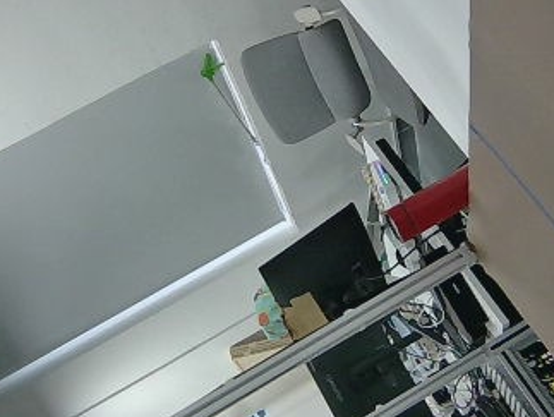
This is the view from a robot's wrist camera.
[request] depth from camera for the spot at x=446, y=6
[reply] 122.4 centimetres
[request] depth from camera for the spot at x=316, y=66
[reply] 307.4 centimetres
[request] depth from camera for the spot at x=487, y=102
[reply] 100.1 centimetres
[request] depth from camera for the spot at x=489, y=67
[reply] 94.2 centimetres
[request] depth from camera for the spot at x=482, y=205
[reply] 124.3 centimetres
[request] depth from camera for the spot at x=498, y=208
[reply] 118.3 centimetres
